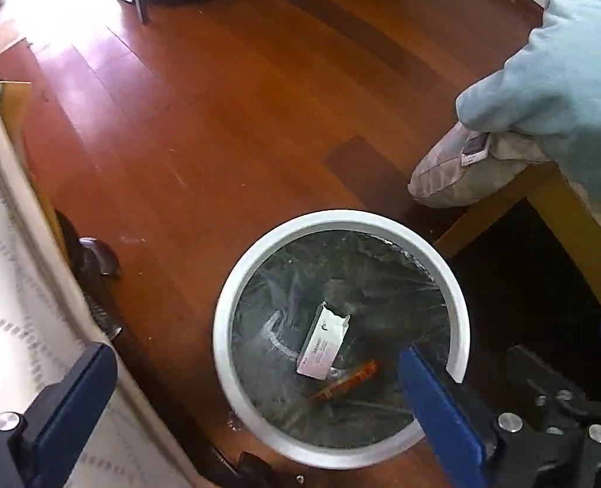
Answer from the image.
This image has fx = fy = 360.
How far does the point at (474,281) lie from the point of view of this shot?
639 mm
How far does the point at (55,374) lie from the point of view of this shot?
146 mm
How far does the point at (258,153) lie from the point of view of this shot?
695 mm
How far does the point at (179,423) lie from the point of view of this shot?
499 mm
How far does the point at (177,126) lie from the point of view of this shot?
705 mm
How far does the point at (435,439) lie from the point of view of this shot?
85 mm
